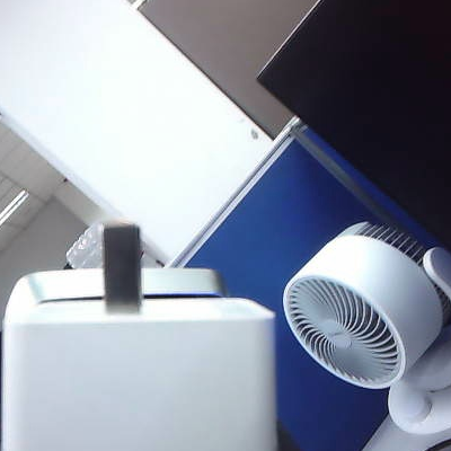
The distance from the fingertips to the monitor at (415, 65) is 0.32 meters.
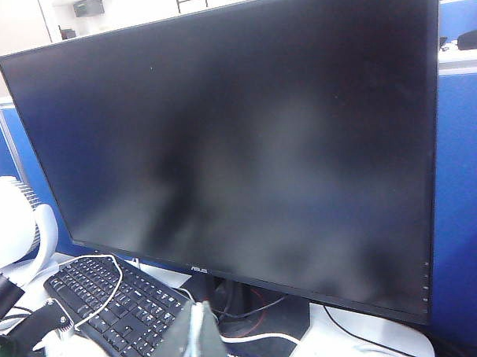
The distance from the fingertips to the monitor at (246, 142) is 0.28 meters.
